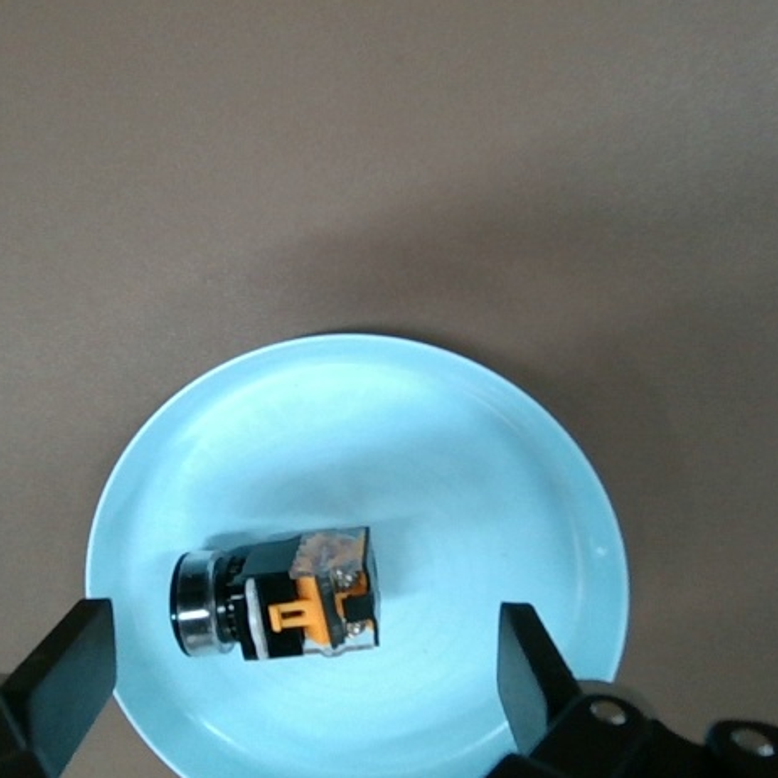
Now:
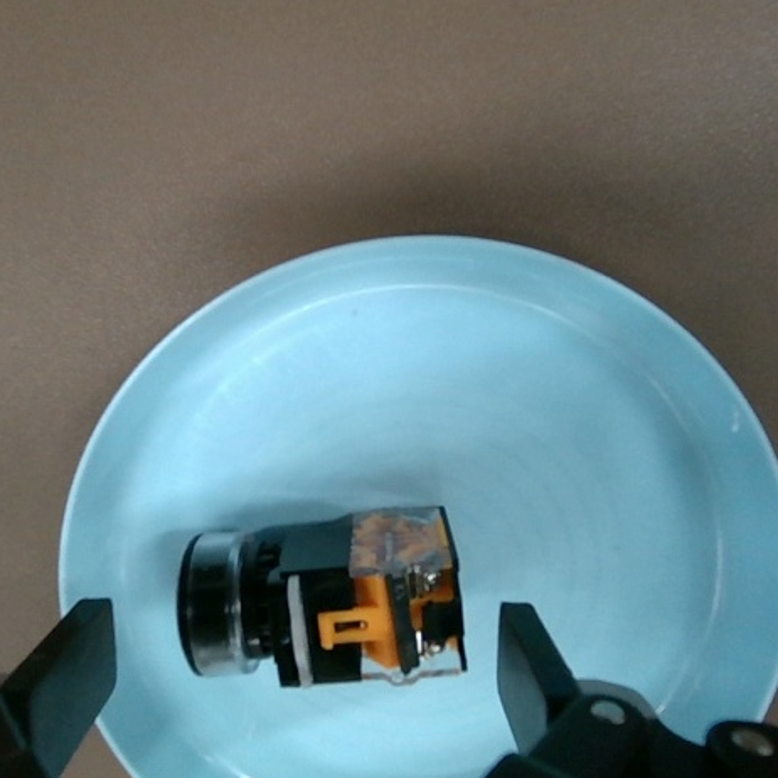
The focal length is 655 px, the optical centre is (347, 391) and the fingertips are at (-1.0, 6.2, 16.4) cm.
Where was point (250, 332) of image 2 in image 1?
[220, 402]
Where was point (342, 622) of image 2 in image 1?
[287, 612]
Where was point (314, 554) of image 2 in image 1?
[266, 563]
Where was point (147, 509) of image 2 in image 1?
[149, 535]
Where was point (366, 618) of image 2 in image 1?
[304, 609]
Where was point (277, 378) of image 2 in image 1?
[242, 434]
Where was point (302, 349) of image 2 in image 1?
[259, 413]
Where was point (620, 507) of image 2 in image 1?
[504, 524]
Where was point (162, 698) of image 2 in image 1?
[160, 671]
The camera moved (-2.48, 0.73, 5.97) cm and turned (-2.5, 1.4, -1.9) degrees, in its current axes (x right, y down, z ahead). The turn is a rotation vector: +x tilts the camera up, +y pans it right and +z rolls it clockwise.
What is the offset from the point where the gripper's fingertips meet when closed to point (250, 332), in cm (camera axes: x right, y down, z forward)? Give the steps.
In image 1: (220, 402)
Lens distortion: small
With the camera's turn undone = (220, 402) rotated by (2.5, -1.4, 1.9) degrees = (203, 369)
Disparity in x = 203 − 250 = -47 px
Pixels from centre = 203 − 347 = -144 px
Depth = (focal length × move right − pixels from centre × move ahead) / disparity = (655 × (-2.48) − (-144) × 5.97) / (-47) = (-1624.4 − (-859.68)) / (-47) = -764.72 / (-47) = 16.3 cm
Right of the camera = (x − centre x) × depth / focal length = (250 − 347) × 16.3 / 655 = -2.4 cm
Down from the camera = (y − centre y) × depth / focal length = (332 − 391) × 16.3 / 655 = -1.5 cm
From the fingertips = (right, down, depth) − fingertips = (-2.4, -1.5, 16.3) − (-1.0, 6.2, 16.4) = (-1.4, -7.7, -0.1) cm
Would the fingertips close on that exact spot? no
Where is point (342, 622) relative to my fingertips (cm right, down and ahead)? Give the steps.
In image 1: (287, 612)
Lens distortion: small
With the camera's turn undone = (287, 612) rotated by (2.5, -1.4, 1.9) degrees = (265, 579)
Disparity in x = 265 − 342 = -77 px
Pixels from centre = 265 − 347 = -82 px
Depth = (focal length × move right − pixels from centre × move ahead) / disparity = (655 × (-2.48) − (-82) × 5.97) / (-77) = (-1624.4 − (-489.54)) / (-77) = -1134.86 / (-77) = 14.7 cm
Right of the camera = (x − centre x) × depth / focal length = (342 − 347) × 14.7 / 655 = -0.1 cm
Down from the camera = (y − centre y) × depth / focal length = (622 − 391) × 14.7 / 655 = 5.2 cm
From the fingertips = (right, down, depth) − fingertips = (-0.1, 5.2, 14.7) − (-1.0, 6.2, 16.4) = (0.9, -1.0, -1.7) cm
Would the fingertips close on that exact spot? maybe
